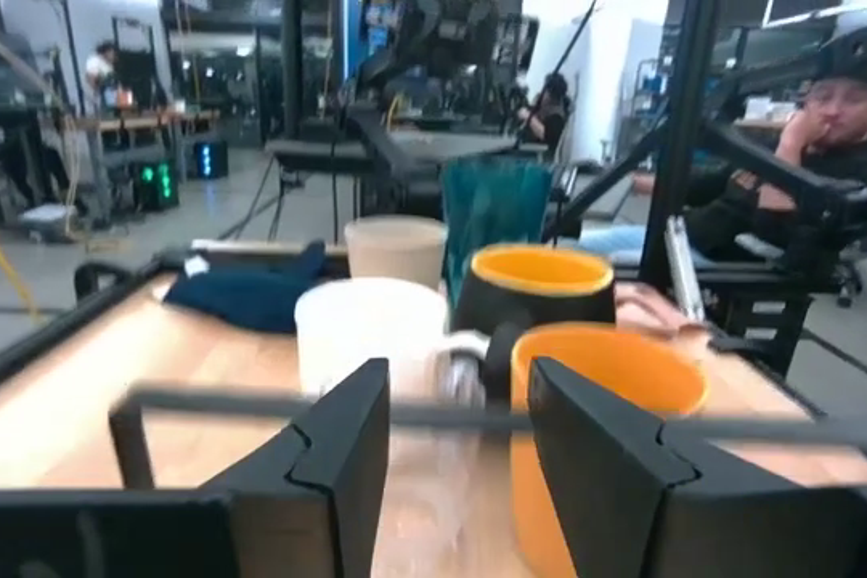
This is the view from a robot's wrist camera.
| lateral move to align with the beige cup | Left 2.4 cm |
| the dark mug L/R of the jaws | Right |
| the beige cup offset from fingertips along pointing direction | 30.6 cm |
